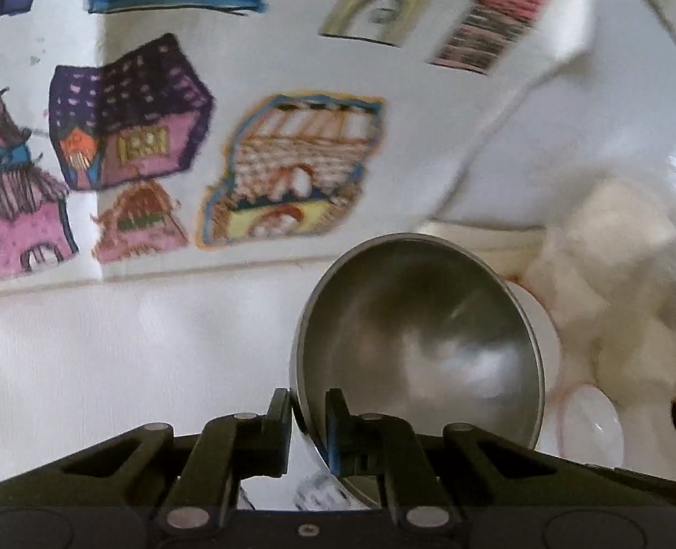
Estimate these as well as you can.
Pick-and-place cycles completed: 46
How far is it from the spot at pixel (326, 105) over to the steel bowl seen at (419, 346)? Tell me briefly.
Looks like 11.3 cm.
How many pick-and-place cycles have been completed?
A total of 46 pick-and-place cycles have been completed.
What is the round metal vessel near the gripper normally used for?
Holding or mixing food
Camera-to-steel bowl seen at (419, 346) range? Tell me briefly.
Roughly 18.2 cm from the viewpoint.
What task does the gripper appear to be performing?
The gripper appears to be grasping or handling a metal bowl by its rim.
How far back from the lens is the spot at pixel (225, 165)? Tell me briefly.
Estimated at 17.0 cm.
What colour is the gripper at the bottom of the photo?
The gripper is black.
